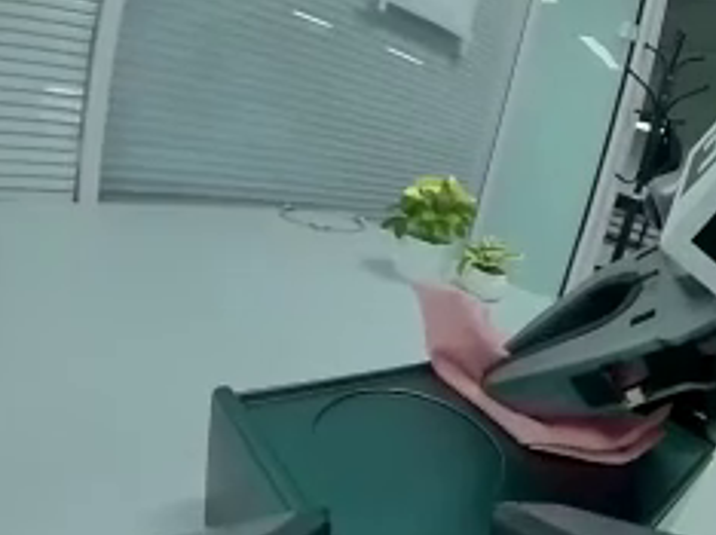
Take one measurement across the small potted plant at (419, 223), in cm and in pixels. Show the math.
Actual size: about 10.1 cm
Opposite edges: (393, 213), (461, 240)
Size in the image = sqrt((461 - 393)^2 + (240 - 213)^2) = 73 px
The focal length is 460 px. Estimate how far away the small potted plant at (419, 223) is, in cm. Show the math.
Distance from the camera = focal length * actual size / size in the image = 460 * 10.1 / 73 = 63.6 cm
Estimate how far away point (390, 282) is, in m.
0.63
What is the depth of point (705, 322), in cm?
14.1
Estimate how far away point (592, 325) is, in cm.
19.4
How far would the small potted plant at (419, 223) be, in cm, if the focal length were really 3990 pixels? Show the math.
Distance from the camera = focal length * actual size / size in the image = 3990 * 10.1 / 73 = 552.0 cm
